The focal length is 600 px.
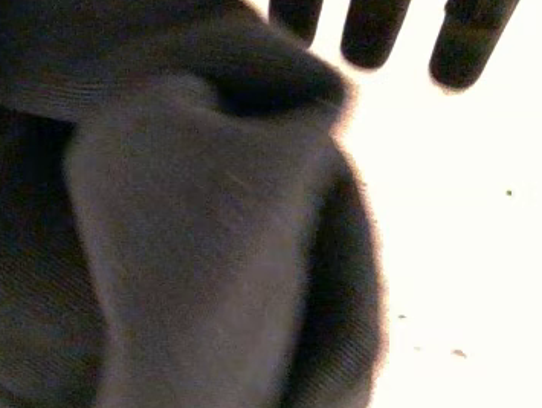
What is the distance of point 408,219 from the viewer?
54.0 centimetres

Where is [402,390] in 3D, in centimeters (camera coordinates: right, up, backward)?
(10.7, -15.4, -50.2)

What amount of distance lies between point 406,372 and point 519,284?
0.12 meters

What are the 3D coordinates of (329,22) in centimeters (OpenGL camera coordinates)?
(5.3, 17.1, -59.6)

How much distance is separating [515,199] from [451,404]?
180 mm

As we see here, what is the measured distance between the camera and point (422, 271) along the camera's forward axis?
1.731ft

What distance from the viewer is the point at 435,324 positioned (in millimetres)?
515

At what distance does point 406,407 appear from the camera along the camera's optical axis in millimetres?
499

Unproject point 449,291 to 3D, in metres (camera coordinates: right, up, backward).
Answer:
(0.148, -0.073, -0.522)

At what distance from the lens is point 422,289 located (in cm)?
52.3

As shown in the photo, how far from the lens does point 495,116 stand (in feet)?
1.84

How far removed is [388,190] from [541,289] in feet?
0.48

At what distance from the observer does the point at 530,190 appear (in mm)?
541

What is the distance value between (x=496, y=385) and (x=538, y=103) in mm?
245

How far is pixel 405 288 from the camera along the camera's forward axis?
52.4 centimetres

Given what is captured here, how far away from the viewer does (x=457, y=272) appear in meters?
0.53
